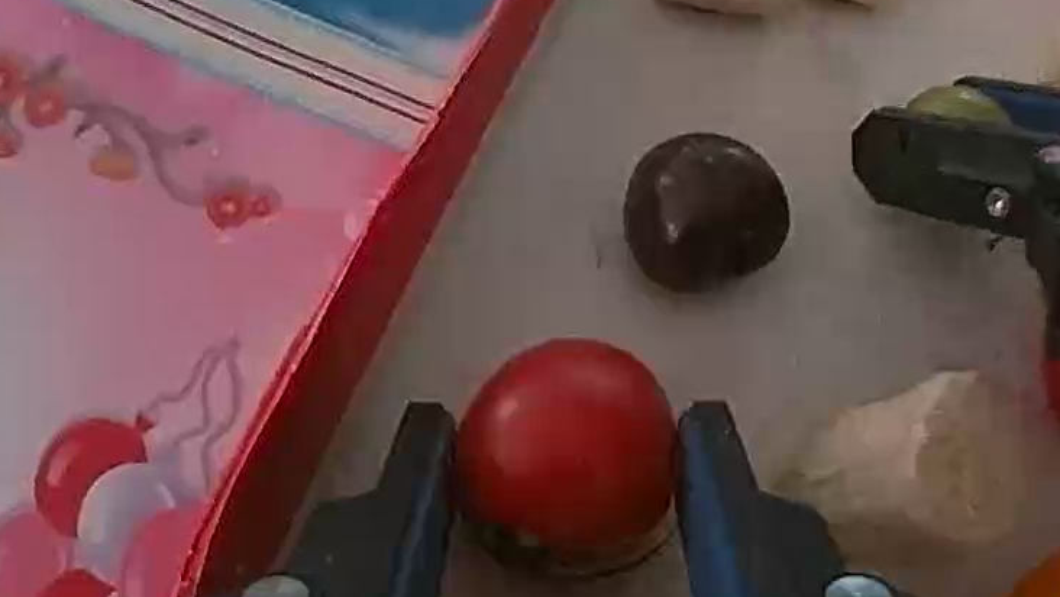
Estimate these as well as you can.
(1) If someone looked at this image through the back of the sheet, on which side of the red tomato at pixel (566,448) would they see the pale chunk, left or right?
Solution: left
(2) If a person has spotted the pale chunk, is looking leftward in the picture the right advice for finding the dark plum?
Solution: yes
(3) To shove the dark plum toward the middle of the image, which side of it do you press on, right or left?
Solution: right
